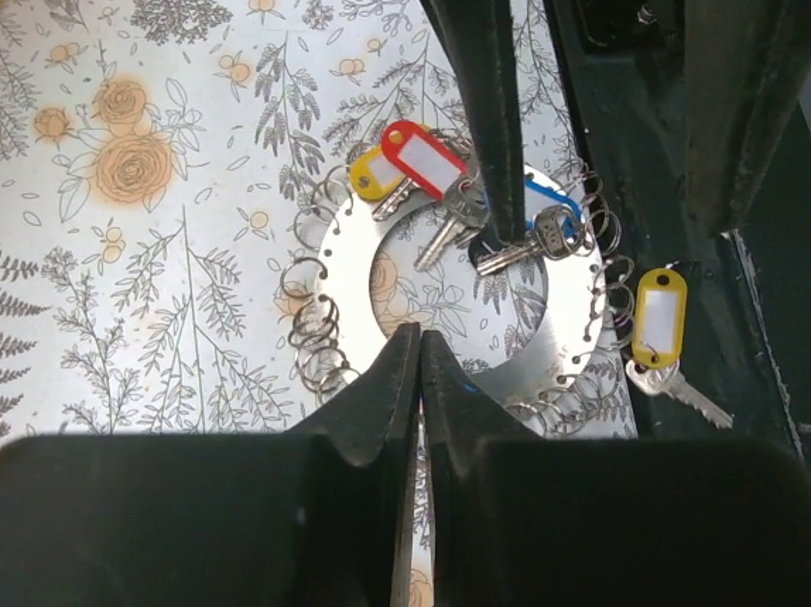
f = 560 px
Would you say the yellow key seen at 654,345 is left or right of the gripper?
Right

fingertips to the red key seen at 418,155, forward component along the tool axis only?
5.4 inches

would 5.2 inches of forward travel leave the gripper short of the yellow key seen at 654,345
Nope

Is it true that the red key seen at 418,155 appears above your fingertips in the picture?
Yep

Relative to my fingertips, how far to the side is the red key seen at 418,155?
0.1 inches to the left

